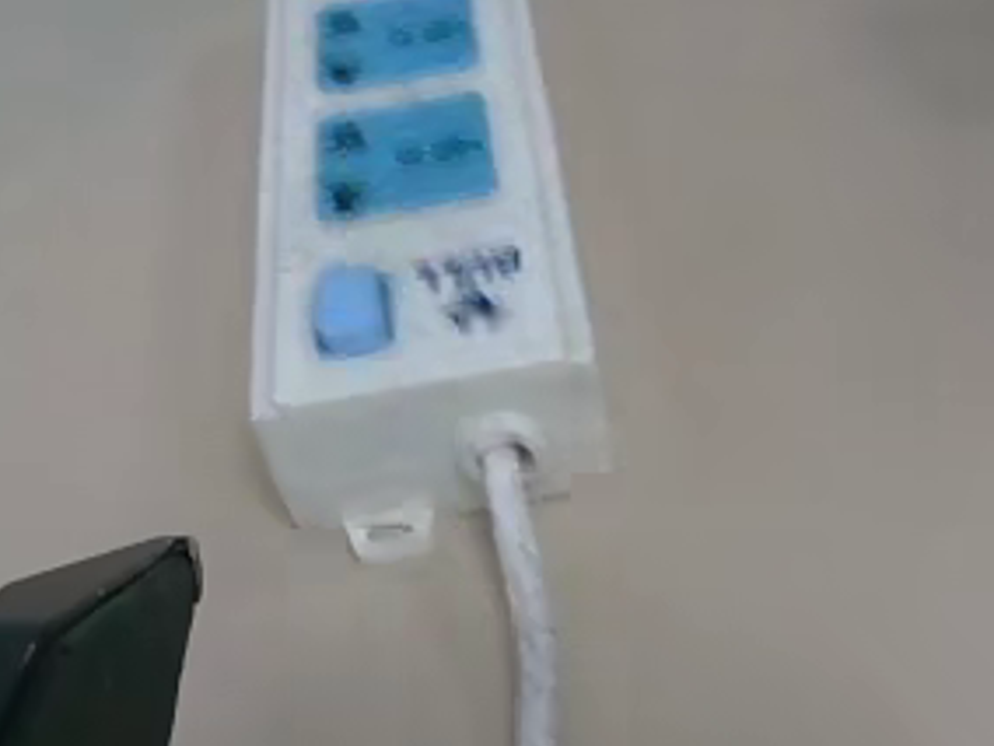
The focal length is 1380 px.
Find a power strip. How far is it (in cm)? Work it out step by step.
Pixel: (418, 323)
Edge pixels: (261, 240), (560, 182)
Span in the image = √((560 - 261)² + (240 - 182)²) = 305 px
Real span ≈ 5.3 cm
Depth = focal length × real span / span in the image = 1380 × 5.3 / 305 = 24.0 cm
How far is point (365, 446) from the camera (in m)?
0.22
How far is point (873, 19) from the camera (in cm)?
30.8
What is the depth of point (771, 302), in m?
0.26
